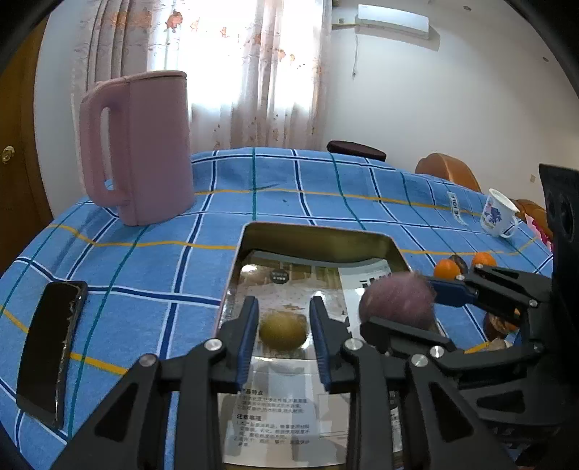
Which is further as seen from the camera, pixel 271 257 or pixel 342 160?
pixel 342 160

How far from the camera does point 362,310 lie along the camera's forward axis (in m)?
0.123

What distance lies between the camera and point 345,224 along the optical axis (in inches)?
12.22

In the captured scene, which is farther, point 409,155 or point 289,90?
point 409,155

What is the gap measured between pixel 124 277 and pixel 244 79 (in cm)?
134.0

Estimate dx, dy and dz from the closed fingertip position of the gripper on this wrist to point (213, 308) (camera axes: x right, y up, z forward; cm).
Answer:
(-5.8, -1.7, 4.3)

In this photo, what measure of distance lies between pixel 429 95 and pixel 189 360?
2.777 metres

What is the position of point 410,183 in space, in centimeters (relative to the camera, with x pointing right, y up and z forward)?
(27.4, 13.8, 40.4)

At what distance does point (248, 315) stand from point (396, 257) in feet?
0.512

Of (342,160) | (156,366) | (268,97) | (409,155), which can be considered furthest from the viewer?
(409,155)

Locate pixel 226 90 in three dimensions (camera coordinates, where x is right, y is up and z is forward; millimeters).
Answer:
(-319, 886, 994)

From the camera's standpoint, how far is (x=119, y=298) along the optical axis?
0.163 metres

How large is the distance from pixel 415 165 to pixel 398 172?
7.298ft

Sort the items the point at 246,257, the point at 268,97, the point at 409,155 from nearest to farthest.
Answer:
the point at 246,257 → the point at 268,97 → the point at 409,155

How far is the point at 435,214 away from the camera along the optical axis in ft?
1.267

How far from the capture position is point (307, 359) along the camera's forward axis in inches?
5.73

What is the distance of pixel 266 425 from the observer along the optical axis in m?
0.104

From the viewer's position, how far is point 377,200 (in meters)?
0.387

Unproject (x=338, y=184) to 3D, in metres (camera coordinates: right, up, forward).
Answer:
(0.104, 0.116, 0.391)

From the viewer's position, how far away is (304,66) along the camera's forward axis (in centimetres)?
153.3

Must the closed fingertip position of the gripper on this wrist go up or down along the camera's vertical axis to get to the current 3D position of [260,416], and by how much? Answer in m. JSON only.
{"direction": "down", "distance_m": 0.071}

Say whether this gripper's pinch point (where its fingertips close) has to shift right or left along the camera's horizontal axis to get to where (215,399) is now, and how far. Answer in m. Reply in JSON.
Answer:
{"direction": "left", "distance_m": 0.022}

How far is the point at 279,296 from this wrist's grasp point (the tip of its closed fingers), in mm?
65

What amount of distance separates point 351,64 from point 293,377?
2.800 meters

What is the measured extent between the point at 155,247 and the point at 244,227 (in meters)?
0.121

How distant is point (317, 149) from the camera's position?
2.297 metres

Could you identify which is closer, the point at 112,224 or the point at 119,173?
the point at 119,173
